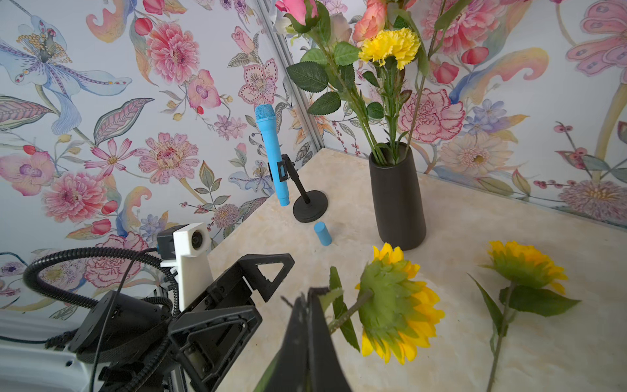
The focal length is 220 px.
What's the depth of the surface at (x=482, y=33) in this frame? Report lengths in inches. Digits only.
13.8

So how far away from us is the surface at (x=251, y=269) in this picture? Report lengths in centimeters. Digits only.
29.5

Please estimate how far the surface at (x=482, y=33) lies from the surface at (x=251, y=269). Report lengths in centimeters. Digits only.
49.2

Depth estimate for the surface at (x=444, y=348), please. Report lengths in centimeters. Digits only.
34.2

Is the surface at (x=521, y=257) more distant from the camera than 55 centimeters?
No

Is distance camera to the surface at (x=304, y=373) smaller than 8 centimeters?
Yes

